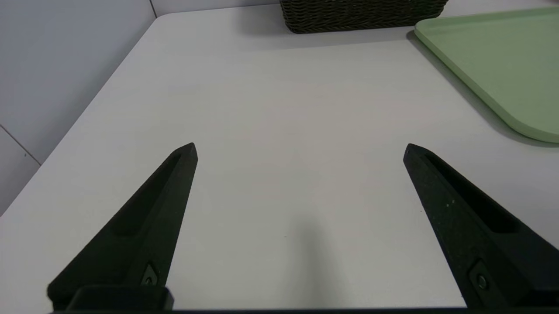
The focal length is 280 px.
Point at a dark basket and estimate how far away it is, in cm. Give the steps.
Pixel: (311, 15)
Edge pixels: (284, 16), (436, 16)
Size in pixels = 436 - 284 = 152 px
True size ≈ 22.9 cm
Depth = focal length * true size / size in pixels = 280 * 22.9 / 152 = 42.2 cm
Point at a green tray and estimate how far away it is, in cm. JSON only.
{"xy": [495, 47], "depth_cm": 36.1}
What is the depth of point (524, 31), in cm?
38.4
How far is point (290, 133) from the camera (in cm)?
27.4
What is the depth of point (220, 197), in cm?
22.6
